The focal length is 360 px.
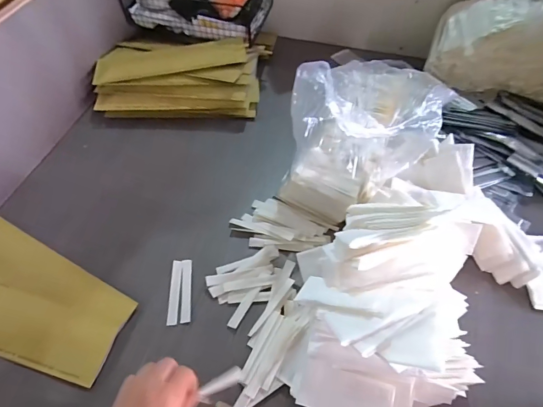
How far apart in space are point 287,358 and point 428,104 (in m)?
0.35

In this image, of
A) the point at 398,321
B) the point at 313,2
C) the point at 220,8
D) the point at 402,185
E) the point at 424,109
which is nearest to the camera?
the point at 398,321

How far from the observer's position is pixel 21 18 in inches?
20.77

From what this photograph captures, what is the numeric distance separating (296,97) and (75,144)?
0.43m

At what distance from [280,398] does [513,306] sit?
33.4cm

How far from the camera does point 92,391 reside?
409mm

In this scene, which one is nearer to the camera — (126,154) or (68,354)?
(68,354)

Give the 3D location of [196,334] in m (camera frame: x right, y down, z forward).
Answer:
(-0.096, 0.169, 0.451)

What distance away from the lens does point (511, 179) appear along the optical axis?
0.60 meters

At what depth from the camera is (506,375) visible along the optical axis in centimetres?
42.7

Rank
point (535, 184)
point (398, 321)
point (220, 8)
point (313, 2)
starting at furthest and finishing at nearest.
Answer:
point (313, 2)
point (220, 8)
point (535, 184)
point (398, 321)

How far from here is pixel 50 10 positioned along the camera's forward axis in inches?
22.38

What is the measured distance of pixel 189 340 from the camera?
44.7 cm

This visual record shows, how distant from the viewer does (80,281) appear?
0.48 metres

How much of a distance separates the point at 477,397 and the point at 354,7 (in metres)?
0.71

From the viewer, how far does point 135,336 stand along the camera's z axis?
0.45m

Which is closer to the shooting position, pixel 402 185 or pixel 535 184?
pixel 402 185

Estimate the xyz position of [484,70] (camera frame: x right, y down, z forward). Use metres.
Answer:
(0.385, -0.238, 0.690)

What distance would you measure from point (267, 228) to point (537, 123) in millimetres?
484

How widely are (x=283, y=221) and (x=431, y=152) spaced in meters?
0.23

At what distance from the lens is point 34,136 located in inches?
23.42

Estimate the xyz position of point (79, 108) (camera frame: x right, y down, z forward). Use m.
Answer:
(-0.356, -0.173, 0.675)

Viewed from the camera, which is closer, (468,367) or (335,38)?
(468,367)
